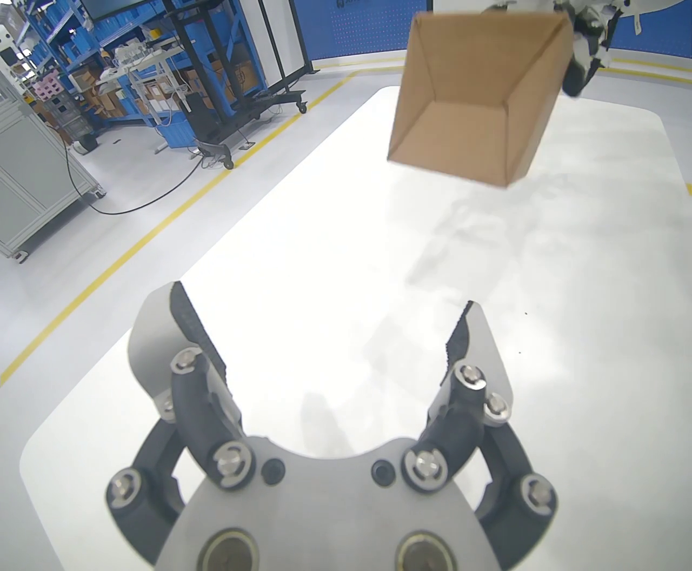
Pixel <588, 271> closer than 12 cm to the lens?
No
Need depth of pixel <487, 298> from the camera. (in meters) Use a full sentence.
From the viewpoint of this photo, pixel <487, 298> is 0.267 m away.
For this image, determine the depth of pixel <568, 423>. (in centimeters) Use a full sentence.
In camera coordinates, pixel <568, 423> has a depth of 19.0 cm.
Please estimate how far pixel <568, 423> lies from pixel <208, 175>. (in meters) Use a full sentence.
The direct distance between pixel <568, 423> and pixel <208, 175> works out to 2.414 m.
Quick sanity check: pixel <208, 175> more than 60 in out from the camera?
Yes
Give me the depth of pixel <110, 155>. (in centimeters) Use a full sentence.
The camera sees pixel <110, 155> at a depth of 319.0 cm.
